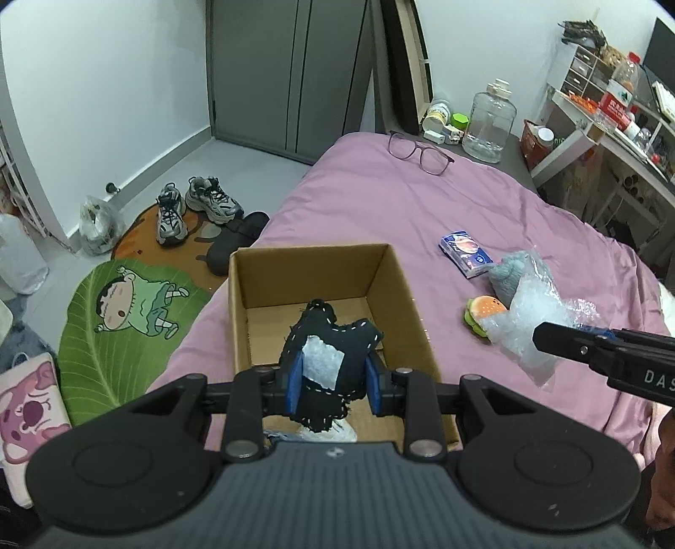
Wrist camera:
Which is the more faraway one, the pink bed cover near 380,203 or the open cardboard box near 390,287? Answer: pink bed cover
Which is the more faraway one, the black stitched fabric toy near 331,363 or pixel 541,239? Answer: pixel 541,239
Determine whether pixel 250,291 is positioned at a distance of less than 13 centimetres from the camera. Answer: no
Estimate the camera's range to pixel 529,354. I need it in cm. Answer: 16.6
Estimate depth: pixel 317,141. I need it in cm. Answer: 126.7
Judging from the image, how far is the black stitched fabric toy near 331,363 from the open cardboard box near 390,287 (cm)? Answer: 17.3
